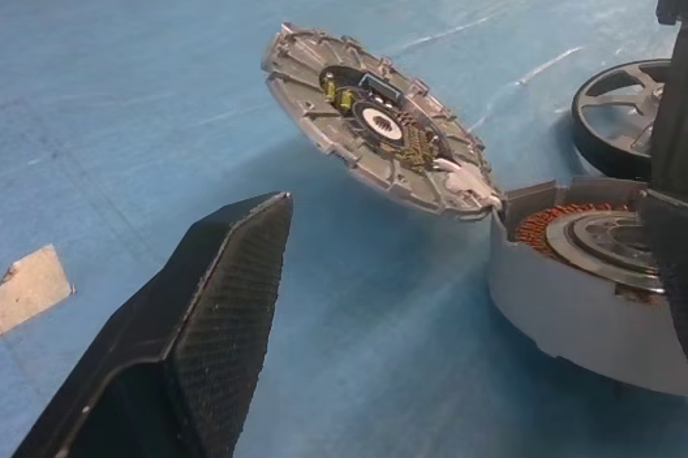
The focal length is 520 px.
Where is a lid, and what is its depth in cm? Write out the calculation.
Pixel: (364, 112)
Edges: (267, 50), (500, 202)
Apparent span = sqrt((500 - 267)^2 + (202 - 50)^2) = 278 px
Physical span ≈ 8.6 cm
Depth = focal length * physical span / apparent span = 520 * 8.6 / 278 = 16.1 cm
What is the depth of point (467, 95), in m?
0.26
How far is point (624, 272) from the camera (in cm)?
12.9
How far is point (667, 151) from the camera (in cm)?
15.5
